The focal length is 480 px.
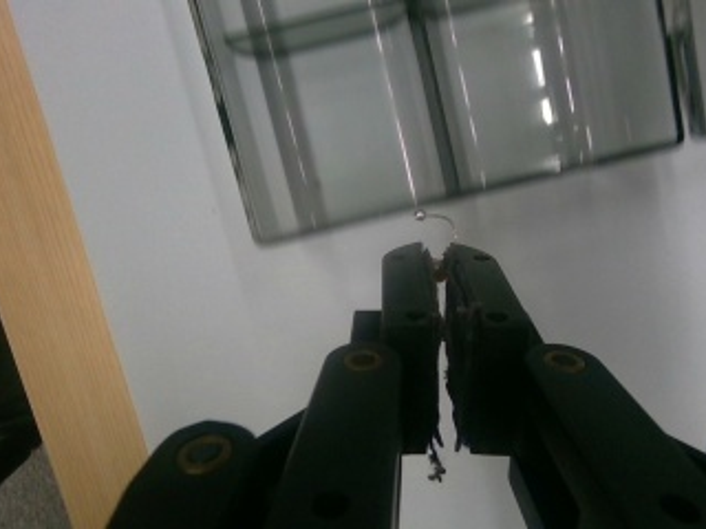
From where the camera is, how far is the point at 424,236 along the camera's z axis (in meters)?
0.177

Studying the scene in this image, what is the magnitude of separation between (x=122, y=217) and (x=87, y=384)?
8.0 centimetres

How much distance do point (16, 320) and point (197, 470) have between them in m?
0.196

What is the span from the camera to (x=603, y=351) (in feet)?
0.596

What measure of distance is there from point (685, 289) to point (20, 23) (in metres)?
0.260

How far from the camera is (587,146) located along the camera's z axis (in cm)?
16.9

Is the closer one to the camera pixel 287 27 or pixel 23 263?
pixel 287 27

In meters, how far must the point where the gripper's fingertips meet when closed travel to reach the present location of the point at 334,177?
0.076

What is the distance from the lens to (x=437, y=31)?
0.541 feet

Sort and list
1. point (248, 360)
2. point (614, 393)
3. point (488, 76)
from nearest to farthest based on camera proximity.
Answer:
point (614, 393), point (488, 76), point (248, 360)

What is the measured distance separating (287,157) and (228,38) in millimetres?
45

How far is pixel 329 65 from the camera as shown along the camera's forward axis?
0.552 feet

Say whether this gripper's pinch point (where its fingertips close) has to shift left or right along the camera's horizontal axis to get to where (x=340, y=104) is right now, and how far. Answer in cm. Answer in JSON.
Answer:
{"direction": "left", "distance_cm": 2.1}

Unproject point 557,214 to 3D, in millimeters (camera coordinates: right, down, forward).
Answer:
(76, -19, 174)

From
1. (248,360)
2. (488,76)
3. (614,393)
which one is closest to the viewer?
(614,393)

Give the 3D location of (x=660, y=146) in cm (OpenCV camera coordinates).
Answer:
(11.4, -4.4, 16.9)

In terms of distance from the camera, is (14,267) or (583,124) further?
(14,267)

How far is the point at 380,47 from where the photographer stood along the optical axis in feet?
0.546

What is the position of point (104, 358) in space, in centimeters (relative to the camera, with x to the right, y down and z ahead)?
(-10.4, 4.0, 21.0)

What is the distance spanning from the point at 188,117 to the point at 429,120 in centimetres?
8.6

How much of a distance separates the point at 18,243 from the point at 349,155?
14.1cm

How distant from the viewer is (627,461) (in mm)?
51

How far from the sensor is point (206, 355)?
0.189 metres

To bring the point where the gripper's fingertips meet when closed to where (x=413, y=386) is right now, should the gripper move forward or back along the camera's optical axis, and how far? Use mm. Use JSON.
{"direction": "back", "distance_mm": 34}

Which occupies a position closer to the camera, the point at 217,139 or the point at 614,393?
the point at 614,393

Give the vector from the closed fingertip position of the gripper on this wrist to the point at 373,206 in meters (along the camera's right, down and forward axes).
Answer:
(-0.009, -0.028, 0.063)

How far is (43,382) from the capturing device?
0.213 m
